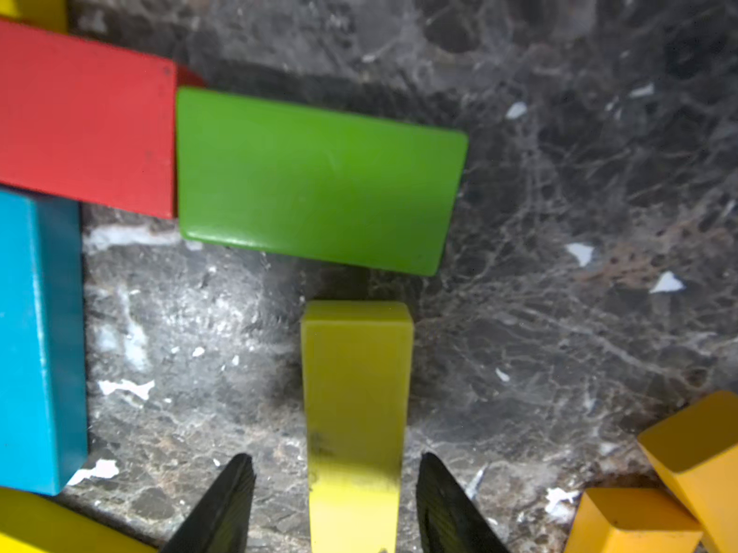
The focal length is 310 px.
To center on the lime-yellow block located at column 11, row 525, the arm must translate left.
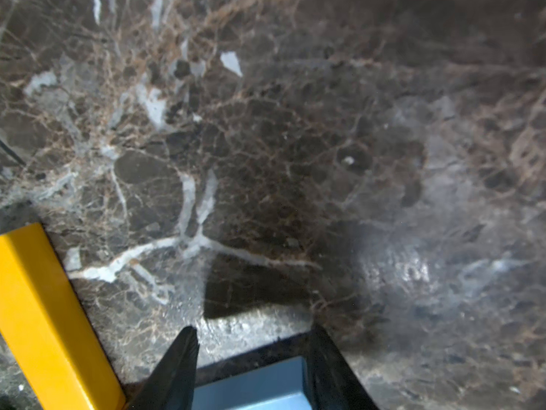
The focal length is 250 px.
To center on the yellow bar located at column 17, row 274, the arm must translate left.
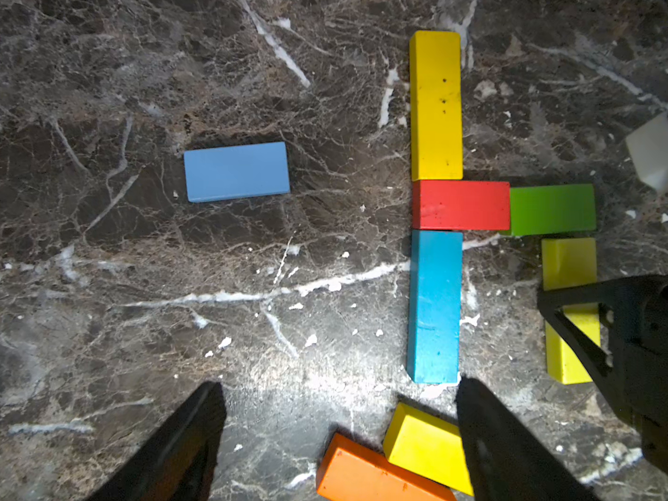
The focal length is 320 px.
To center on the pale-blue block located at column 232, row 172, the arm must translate left.
